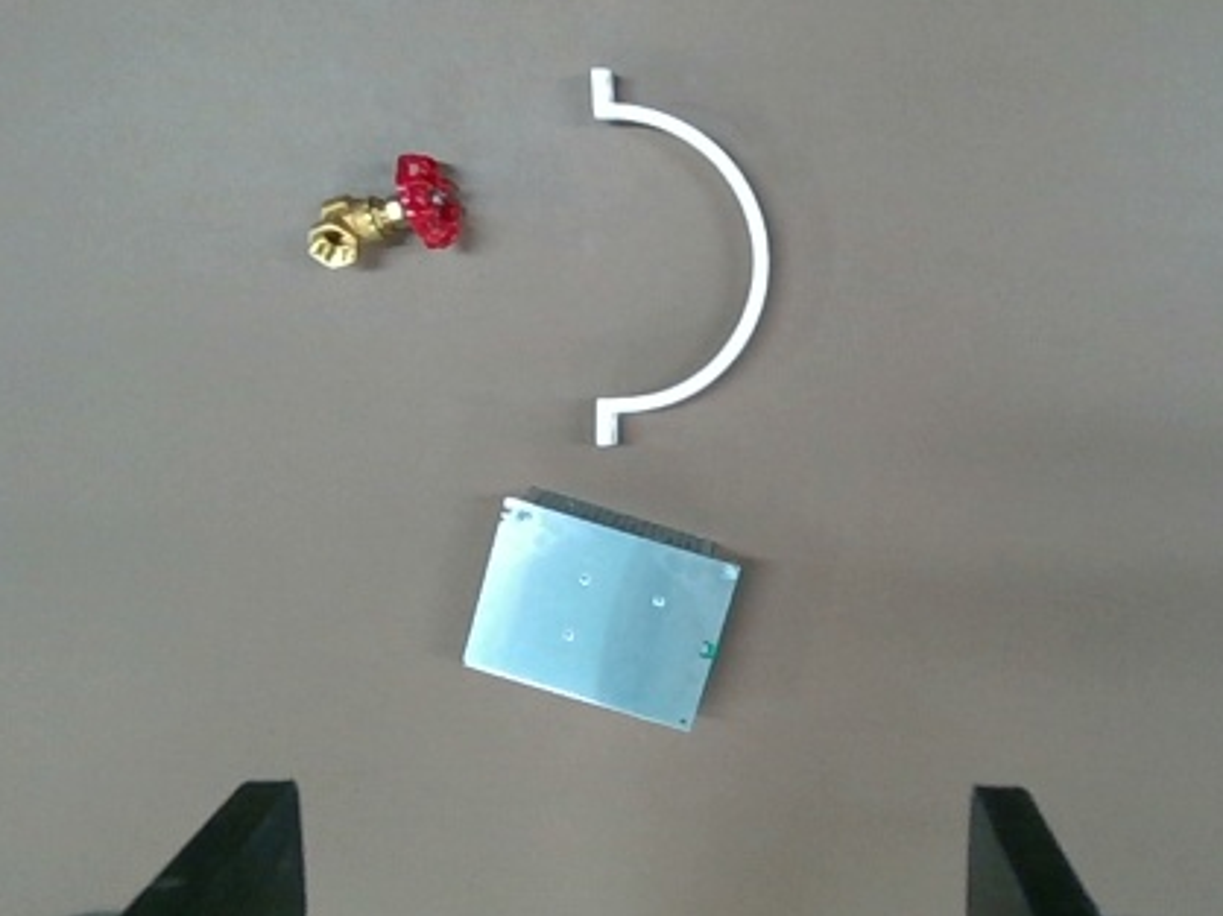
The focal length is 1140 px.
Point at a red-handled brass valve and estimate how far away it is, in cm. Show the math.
Location: (425, 203)
Edges: (318, 223), (459, 194)
Size in the image = √((459 - 318)² + (223 - 194)²) = 144 px
True size ≈ 7.4 cm
Depth = focal length × true size / size in the image = 1140 × 7.4 / 144 = 58.6 cm
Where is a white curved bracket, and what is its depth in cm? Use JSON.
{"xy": [610, 112], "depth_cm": 59.0}
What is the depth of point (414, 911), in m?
0.679
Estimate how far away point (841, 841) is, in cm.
66.1
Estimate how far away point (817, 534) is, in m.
0.636
